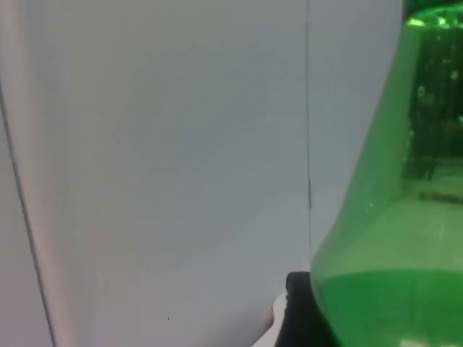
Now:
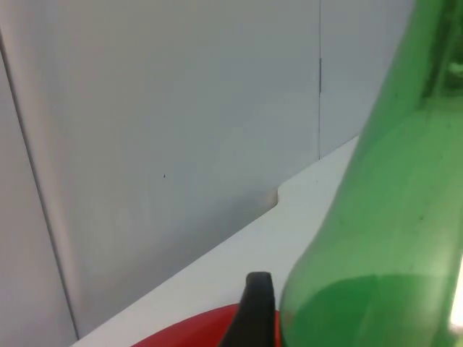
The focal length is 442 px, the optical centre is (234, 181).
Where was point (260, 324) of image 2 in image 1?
on the gripper
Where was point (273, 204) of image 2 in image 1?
[269, 323]
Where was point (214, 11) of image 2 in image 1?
[213, 171]
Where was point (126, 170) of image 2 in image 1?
[132, 328]
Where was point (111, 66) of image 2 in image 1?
[123, 241]
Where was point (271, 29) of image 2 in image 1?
[264, 171]
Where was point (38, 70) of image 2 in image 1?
[61, 262]
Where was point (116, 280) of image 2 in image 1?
out of view
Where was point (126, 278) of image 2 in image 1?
out of view
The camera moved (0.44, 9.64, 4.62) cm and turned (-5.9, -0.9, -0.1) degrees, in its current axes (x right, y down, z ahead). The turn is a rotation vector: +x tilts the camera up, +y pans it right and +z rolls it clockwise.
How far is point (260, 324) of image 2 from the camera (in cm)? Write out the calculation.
Same point in image 1: it moves with the camera, so can't triangulate
Estimated depth ≈ 8.8 cm
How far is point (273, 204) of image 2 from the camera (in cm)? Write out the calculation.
Same point in image 1: (269, 323)
Lens distortion: small
Corrected for the turn = (269, 323) rotated by (5.9, 0.9, 0.1) degrees = (275, 274)
Disparity in y = 274 - 204 = 70 px
Pixels from centre = 274 - 181 = 93 px
Depth = (focal length * move down - pixels from centre * move ahead) / disparity = (442 * 9.64 - 93 * 4.62) / 70 = (4260.88 - 429.66) / 70 = 3831.22 / 70 = 54.7 cm
